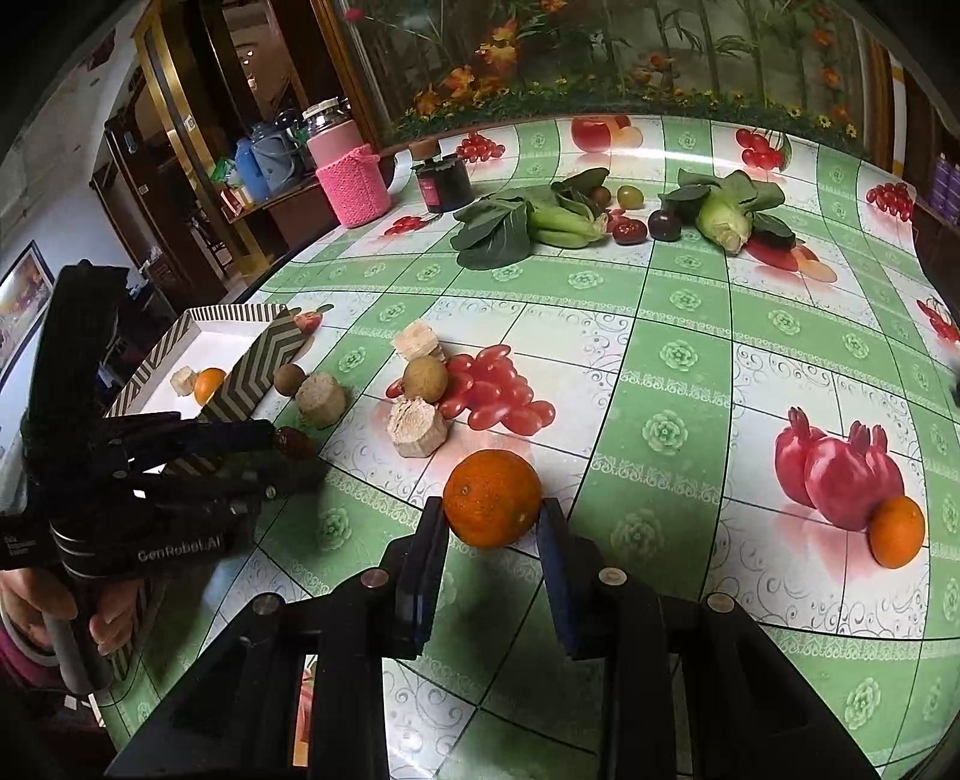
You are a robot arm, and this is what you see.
How wide does the small orange @ 491,494 measure, in metres? Answer in a sentence.
The true width of the small orange @ 491,494 is 0.030 metres.
Which is nearer to the camera, would you say: the dark jar or the kiwi @ 425,377? Answer in a sentence.
Between the dark jar and the kiwi @ 425,377, the one more in the foreground is the kiwi.
Checking: how far is the dark jar @ 444,180 from the kiwi @ 425,377, in metres? Answer in a sentence.
From the dark jar @ 444,180 to the kiwi @ 425,377 it is 0.292 metres.
